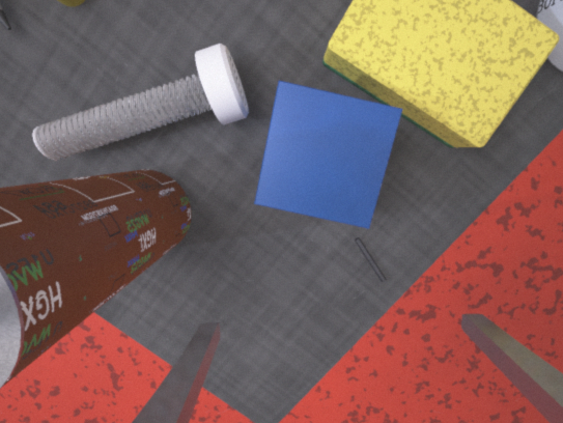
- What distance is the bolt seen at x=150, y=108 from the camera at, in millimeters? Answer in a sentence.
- The distance from the camera to the bolt seen at x=150, y=108 is 163 millimeters.
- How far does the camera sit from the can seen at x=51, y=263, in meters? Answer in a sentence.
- The can seen at x=51, y=263 has a depth from the camera of 0.084 meters.
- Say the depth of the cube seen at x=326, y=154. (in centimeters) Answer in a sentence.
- From the lens, the cube seen at x=326, y=154 is about 13.7 centimeters away.
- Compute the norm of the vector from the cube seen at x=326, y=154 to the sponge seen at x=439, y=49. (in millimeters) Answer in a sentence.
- The estimated distance from the sponge seen at x=439, y=49 to the cube seen at x=326, y=154 is 77 millimeters.
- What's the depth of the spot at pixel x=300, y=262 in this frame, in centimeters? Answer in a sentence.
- Seen from the camera, the spot at pixel x=300, y=262 lies at a depth of 20.5 centimeters.
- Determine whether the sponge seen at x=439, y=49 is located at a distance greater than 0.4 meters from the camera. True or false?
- false
